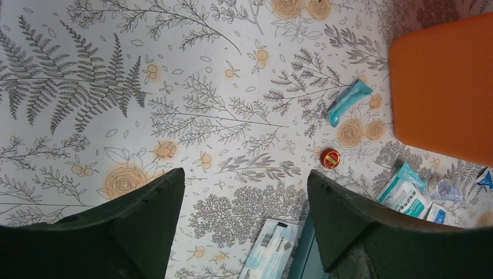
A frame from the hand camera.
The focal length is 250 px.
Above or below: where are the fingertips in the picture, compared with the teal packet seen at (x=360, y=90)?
Below.
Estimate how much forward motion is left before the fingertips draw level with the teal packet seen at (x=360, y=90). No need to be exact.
About 17 centimeters.
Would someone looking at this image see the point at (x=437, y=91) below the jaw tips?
No.
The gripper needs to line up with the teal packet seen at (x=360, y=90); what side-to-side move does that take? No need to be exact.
Right 14 centimeters.
